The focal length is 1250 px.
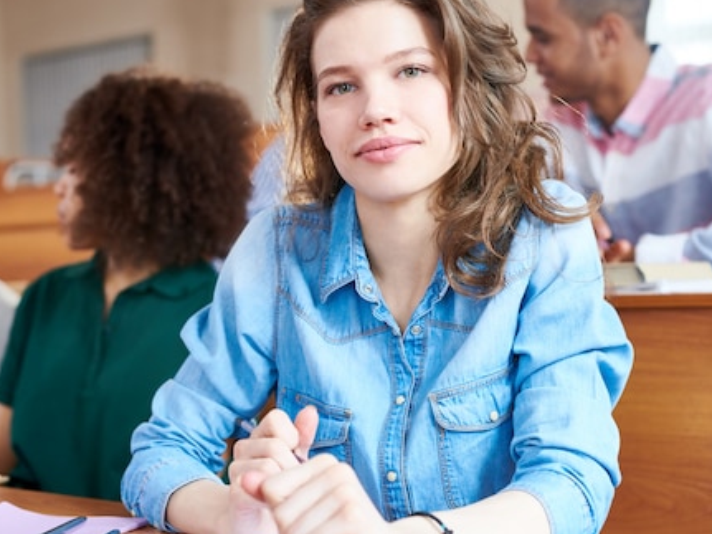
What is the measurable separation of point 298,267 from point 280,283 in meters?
0.03

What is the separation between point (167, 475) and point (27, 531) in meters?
0.15

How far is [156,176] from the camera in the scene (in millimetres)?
2109

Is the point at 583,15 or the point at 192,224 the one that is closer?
the point at 192,224

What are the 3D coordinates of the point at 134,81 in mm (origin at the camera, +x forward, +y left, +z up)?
(2121, 377, 316)

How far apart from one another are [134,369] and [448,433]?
2.73ft

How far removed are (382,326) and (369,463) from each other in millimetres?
144

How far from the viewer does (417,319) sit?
1304mm

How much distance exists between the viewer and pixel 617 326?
1.26 meters

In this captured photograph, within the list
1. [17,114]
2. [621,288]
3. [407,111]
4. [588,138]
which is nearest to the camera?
[407,111]

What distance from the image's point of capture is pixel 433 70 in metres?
1.31

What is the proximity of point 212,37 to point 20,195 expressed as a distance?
3524mm

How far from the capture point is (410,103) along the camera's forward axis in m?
1.29

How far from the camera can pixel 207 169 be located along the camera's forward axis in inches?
83.4

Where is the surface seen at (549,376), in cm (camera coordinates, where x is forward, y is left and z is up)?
(122, -19, -11)

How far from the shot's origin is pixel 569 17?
2.65 meters

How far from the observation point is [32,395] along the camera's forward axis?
2051 millimetres

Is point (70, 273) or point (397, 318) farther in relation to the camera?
point (70, 273)

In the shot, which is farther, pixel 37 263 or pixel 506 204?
pixel 37 263

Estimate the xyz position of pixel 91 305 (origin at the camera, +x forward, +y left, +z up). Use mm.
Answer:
(2076, 443, -64)

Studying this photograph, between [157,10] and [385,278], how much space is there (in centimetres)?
725

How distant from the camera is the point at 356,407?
130 centimetres

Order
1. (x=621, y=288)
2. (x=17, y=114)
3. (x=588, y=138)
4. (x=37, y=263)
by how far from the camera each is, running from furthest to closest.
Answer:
(x=17, y=114)
(x=37, y=263)
(x=588, y=138)
(x=621, y=288)
